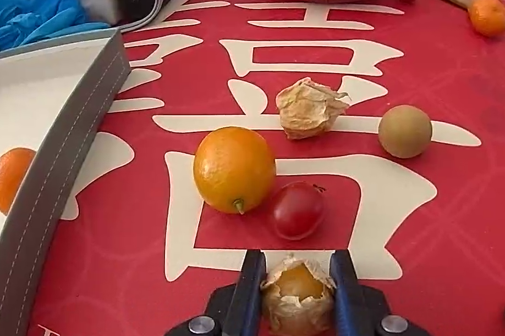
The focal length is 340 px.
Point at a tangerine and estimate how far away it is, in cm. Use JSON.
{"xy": [235, 167], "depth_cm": 12.5}
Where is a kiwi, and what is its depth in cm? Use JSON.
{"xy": [406, 127], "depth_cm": 14.9}
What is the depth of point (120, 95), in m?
0.198
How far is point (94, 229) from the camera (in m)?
0.138
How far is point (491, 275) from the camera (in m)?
0.124
